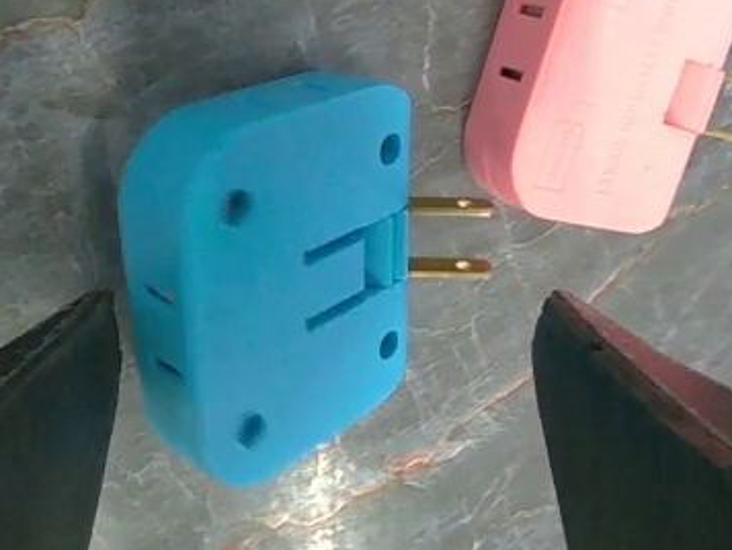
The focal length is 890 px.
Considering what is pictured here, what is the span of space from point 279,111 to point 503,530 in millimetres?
151

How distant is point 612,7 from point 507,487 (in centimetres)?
12.7

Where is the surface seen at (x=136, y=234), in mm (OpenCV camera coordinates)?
(-36, -6, 136)

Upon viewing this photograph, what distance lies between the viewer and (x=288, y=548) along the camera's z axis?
0.20 metres

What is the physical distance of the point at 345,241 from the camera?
153 mm

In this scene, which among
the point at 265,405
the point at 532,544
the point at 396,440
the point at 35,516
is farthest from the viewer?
the point at 532,544

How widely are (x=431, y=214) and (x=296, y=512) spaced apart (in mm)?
73

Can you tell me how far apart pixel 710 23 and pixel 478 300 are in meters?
0.08

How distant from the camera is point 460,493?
22.8cm

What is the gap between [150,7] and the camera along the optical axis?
14.0cm

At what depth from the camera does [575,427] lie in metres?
0.13

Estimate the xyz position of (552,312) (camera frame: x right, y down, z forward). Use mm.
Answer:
(29, 6, 139)

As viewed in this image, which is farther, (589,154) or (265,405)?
(589,154)

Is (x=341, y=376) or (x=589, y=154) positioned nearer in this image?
(x=341, y=376)

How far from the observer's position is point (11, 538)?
0.10 m

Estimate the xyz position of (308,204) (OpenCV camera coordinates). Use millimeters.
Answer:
(-9, -12, 142)

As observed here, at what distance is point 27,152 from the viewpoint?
0.14m

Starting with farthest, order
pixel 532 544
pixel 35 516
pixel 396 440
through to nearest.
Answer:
pixel 532 544, pixel 396 440, pixel 35 516

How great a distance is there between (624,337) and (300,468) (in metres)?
0.10

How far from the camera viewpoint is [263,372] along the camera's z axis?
146mm

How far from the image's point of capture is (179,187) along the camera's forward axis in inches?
4.94

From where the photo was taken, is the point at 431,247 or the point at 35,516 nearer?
the point at 35,516

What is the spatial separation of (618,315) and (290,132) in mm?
130
